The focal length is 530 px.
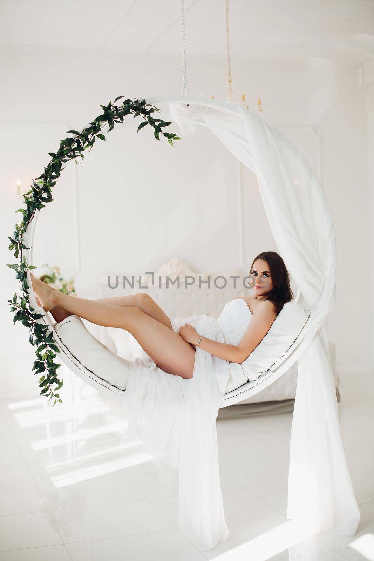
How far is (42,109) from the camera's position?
5582 millimetres

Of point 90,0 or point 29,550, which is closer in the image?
point 29,550

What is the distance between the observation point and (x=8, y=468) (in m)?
3.32

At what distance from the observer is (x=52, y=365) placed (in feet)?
7.74

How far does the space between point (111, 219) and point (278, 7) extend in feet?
8.68

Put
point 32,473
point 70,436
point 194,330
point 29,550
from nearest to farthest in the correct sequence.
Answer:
point 29,550, point 194,330, point 32,473, point 70,436

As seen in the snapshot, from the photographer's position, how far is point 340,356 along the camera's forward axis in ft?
21.0

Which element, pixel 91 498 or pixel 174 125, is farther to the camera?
pixel 174 125

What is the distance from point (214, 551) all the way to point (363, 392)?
339 centimetres

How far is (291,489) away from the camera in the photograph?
2514 millimetres

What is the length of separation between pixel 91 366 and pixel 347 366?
4746mm

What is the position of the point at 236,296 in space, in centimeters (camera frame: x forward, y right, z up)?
(594, 55, -18)

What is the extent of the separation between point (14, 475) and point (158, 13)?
4100mm

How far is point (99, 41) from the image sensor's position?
5445 millimetres

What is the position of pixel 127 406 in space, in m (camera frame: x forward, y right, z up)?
(2.38, -0.27, -0.57)

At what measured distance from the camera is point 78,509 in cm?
268

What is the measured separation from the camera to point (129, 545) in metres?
2.30

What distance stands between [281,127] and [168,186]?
156 centimetres

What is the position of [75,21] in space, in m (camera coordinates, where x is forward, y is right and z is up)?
(4.99, -1.05, 2.44)

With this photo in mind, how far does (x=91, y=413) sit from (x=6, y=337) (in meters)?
1.41

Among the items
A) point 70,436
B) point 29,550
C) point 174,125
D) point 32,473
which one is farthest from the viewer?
point 174,125

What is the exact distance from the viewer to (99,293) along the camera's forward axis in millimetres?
5668

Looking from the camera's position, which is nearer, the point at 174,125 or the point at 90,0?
the point at 90,0
